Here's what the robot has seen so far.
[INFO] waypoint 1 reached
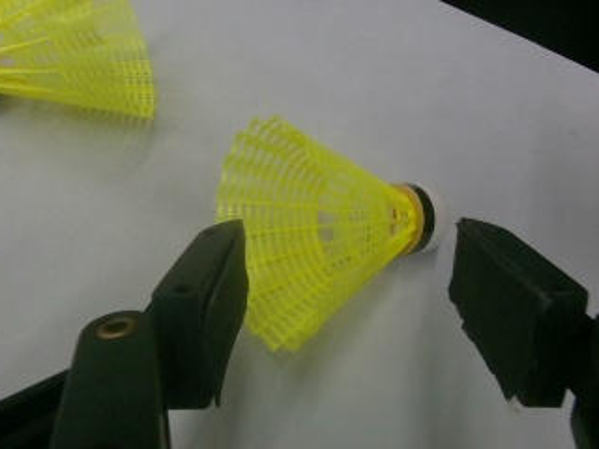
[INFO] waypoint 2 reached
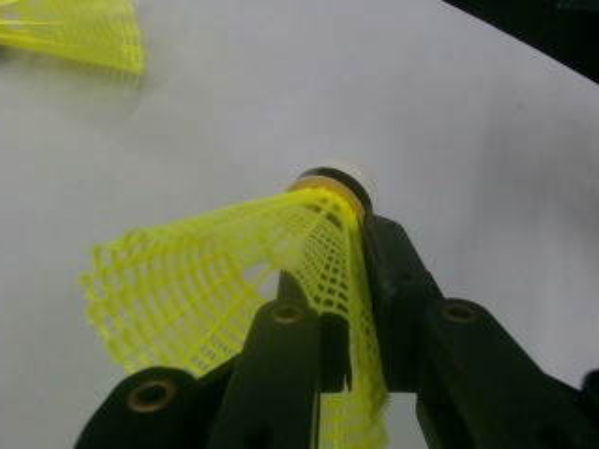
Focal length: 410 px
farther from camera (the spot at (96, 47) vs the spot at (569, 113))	the spot at (569, 113)
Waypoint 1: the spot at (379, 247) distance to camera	0.132 m
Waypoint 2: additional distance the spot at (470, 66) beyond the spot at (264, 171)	0.086 m
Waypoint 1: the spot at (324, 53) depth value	0.225 m
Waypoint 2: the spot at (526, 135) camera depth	0.242 m
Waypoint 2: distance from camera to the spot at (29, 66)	0.180 m
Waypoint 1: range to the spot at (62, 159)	0.155 m
